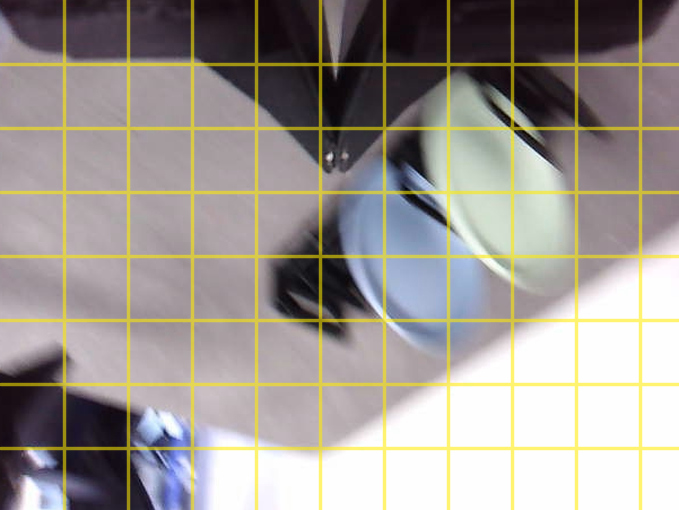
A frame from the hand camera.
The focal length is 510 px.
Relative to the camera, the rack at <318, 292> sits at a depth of 63.4 centimetres.
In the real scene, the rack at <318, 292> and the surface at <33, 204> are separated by 34.2 centimetres, point to point.
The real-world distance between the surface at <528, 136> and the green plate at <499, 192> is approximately 6.0 centimetres.
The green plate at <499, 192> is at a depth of 51.3 centimetres.
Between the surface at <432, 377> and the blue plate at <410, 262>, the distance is 39.1 centimetres.
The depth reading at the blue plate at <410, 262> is 57.2 centimetres.
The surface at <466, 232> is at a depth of 42.9 centimetres.
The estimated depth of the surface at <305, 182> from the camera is 59.5 centimetres.
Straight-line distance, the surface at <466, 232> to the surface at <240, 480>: 121.0 centimetres.
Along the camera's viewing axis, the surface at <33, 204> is 58.7 centimetres out.
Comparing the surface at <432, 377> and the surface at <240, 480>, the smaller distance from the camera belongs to the surface at <432, 377>.
